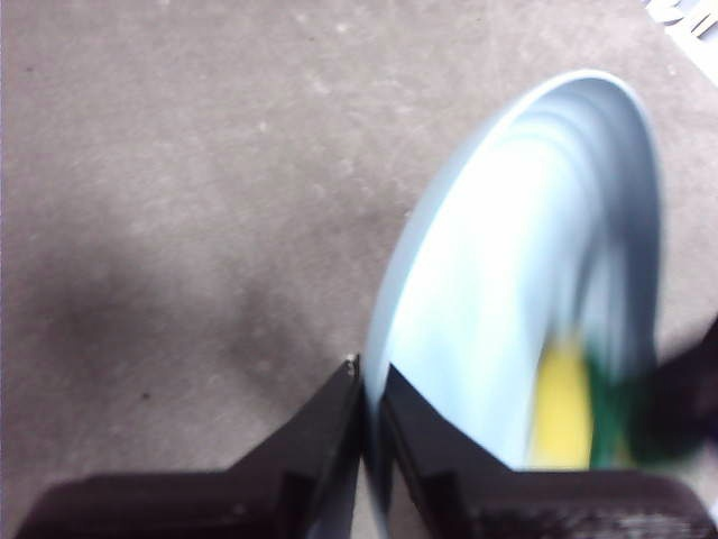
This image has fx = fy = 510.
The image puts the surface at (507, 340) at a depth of 181mm.
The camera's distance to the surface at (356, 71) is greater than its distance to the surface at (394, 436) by 382mm.
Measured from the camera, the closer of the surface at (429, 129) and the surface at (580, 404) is the surface at (580, 404).
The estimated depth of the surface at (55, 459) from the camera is 245mm.
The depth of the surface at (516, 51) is 599mm.
